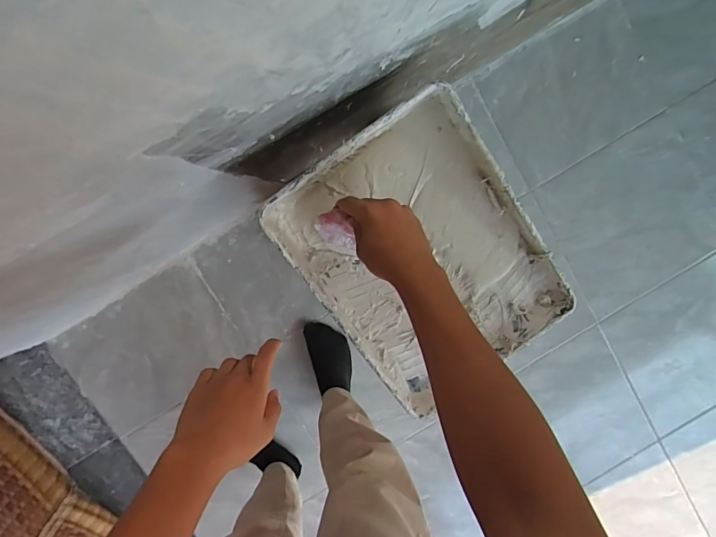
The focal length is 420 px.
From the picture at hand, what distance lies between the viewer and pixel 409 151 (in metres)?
0.54

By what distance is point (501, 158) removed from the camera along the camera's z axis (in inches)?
39.15

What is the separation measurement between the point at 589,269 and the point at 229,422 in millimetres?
983

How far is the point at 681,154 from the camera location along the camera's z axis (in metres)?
1.01

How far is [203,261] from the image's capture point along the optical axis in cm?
101.6

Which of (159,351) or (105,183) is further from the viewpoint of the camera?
(159,351)

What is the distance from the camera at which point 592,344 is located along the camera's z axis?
107.0 centimetres

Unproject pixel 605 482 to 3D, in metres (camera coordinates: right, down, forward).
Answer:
(0.675, 0.582, 1.116)

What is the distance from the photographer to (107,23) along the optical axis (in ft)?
0.55

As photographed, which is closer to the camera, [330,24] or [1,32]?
[1,32]

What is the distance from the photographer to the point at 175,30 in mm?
195

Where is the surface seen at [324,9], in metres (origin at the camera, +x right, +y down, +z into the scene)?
(-0.020, -0.157, 0.257)

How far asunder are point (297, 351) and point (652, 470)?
101.0 cm

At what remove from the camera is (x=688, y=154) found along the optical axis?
1.00m

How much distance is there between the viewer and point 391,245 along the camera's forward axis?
0.41 meters

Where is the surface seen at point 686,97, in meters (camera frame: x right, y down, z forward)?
(0.799, -0.414, 0.987)

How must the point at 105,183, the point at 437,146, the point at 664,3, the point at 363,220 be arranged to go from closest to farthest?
the point at 105,183 → the point at 363,220 → the point at 437,146 → the point at 664,3

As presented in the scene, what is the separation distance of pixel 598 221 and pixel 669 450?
0.66 metres

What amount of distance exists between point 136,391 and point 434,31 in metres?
1.04

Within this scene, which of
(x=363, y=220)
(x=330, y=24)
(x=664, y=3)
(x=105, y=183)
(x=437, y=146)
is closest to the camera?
(x=330, y=24)

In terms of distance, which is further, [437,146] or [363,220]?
[437,146]

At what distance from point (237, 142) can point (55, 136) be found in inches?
8.21

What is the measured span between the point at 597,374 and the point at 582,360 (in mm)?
55
